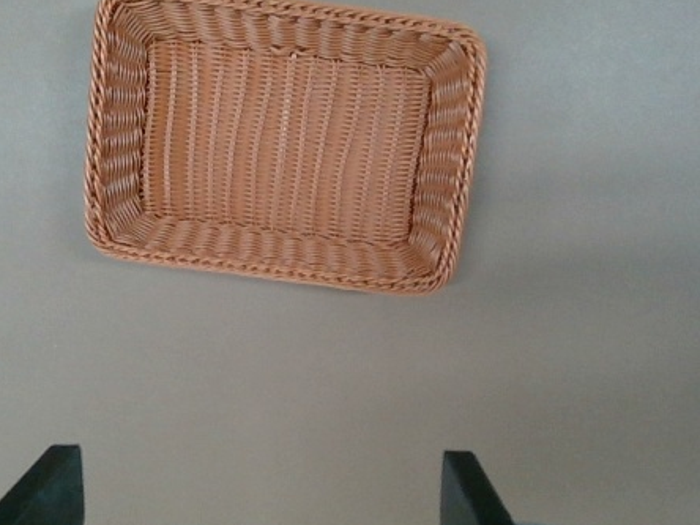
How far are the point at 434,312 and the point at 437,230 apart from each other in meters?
0.105

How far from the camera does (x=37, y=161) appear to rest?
58.5cm

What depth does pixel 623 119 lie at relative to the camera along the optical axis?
625mm

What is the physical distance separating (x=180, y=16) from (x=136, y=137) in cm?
12.1

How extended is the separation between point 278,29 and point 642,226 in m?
0.416

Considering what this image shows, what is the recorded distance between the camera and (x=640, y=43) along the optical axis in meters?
0.612

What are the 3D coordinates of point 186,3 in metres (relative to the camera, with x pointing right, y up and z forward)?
(-0.143, 0.226, 0.519)

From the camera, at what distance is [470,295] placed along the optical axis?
64.8 centimetres

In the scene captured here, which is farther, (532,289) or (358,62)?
(532,289)

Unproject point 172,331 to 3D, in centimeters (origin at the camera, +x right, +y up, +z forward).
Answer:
(-18.7, -7.3, 63.1)

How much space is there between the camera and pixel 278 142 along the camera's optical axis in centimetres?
59.5

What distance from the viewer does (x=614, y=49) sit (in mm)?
611

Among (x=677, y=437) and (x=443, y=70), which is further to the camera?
(x=677, y=437)

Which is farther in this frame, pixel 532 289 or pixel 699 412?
pixel 699 412

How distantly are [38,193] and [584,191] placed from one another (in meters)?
0.552

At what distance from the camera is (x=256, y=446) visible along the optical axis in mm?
664

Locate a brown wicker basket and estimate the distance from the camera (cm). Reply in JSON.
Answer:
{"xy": [282, 3], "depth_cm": 52.0}

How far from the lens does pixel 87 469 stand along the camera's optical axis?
653 mm
